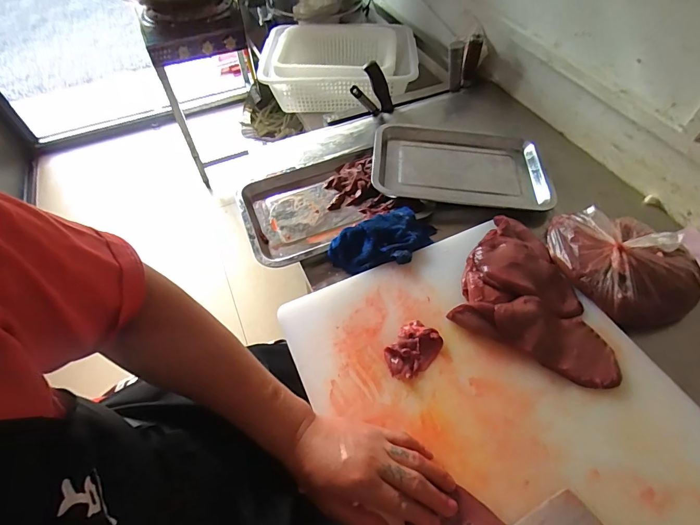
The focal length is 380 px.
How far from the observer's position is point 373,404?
455mm

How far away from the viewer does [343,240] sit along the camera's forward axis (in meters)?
0.58

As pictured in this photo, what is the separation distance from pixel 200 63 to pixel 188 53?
1034 millimetres

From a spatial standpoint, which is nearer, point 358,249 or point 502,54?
point 358,249

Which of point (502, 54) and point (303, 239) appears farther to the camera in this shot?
point (502, 54)

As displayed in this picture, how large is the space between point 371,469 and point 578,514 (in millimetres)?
207

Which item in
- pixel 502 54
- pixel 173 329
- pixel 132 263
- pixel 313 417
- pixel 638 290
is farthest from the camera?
pixel 502 54

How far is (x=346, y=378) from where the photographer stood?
0.48 meters

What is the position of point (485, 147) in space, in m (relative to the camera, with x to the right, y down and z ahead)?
(0.261, -0.222, 0.741)

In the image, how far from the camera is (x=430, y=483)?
37.4 cm

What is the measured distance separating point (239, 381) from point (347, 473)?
0.445ft

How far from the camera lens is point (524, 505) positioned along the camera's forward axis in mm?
387

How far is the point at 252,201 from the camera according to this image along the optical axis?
68.4 centimetres

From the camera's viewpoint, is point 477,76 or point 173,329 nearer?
point 173,329

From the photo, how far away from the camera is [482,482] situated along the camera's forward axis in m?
0.40

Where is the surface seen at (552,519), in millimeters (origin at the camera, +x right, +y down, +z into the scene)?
(196, 249, 371)

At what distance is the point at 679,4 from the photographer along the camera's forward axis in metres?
0.53

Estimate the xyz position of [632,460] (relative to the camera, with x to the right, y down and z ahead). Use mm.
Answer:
(300, 210, 406)

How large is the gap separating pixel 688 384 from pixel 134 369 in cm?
62.7

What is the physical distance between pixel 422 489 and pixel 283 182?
532 millimetres

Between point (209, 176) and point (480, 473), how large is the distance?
1.68 meters

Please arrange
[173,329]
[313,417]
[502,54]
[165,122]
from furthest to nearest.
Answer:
1. [165,122]
2. [502,54]
3. [313,417]
4. [173,329]

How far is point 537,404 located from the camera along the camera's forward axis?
0.44 m
